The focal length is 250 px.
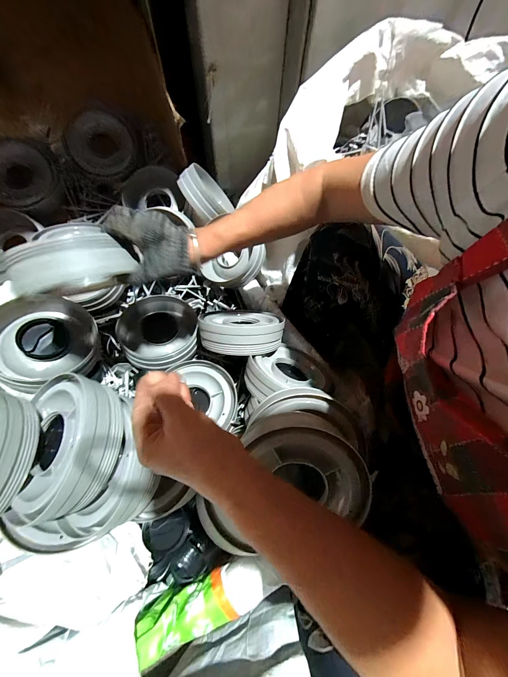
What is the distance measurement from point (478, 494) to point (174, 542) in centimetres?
41.2

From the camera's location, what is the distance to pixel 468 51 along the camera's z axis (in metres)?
0.513

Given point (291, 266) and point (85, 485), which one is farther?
point (291, 266)

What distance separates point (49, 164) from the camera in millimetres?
611

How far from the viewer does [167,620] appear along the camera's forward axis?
1.182 ft

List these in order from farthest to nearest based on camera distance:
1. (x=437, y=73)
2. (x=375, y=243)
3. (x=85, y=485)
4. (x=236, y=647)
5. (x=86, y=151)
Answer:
(x=86, y=151) → (x=437, y=73) → (x=236, y=647) → (x=375, y=243) → (x=85, y=485)

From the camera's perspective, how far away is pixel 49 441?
321 mm

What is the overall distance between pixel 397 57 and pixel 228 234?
0.558m

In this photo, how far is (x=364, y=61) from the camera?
46.4 cm

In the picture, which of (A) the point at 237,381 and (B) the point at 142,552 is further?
(A) the point at 237,381

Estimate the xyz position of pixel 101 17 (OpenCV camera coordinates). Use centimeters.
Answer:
(-36.1, -76.2, 60.3)

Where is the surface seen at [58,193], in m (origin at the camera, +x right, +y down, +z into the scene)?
(-0.477, -0.355, 0.622)

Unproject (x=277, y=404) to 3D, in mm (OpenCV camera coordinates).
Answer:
(31, 87, 334)

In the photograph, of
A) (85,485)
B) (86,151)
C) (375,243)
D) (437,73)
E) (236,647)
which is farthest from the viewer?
(86,151)

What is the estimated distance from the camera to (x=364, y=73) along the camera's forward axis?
485mm

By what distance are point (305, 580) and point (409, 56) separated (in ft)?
2.845

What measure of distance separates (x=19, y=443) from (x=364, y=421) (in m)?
0.495

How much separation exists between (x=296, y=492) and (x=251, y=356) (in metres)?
0.238

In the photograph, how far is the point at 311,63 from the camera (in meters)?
0.646

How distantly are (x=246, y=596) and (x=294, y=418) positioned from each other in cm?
30.0

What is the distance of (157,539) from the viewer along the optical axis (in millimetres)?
398

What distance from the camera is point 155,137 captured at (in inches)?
26.36

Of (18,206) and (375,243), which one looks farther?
(18,206)
